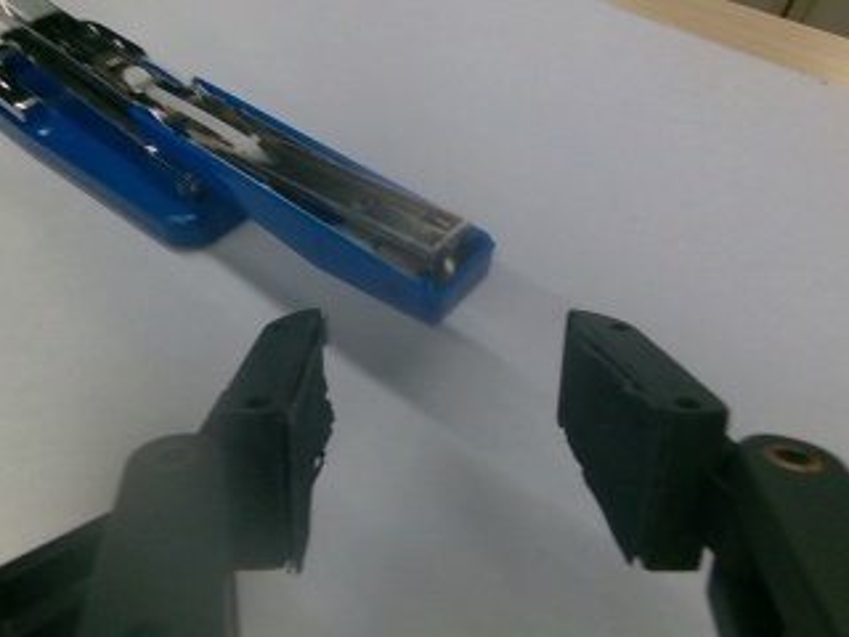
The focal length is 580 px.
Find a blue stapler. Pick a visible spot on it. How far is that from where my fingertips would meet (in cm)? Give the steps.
Where the fingertips would meet: at (437, 351), depth ≈ 11.2 cm
Blue stapler: at (187, 157), depth ≈ 16.5 cm
Forward = object depth − fingertip depth = 16.5 − 11.2 = 5.3 cm
Right of the fingertips ≈ -6.8 cm
Down from the fingertips ≈ -5.2 cm
Straight-line distance = √(forward² + right² + down²) = √(5.3² + (-6.8)² + (-5.2)²) = 10.1 cm
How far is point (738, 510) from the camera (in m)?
0.063
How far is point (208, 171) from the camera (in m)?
0.162
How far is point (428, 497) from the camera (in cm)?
13.4
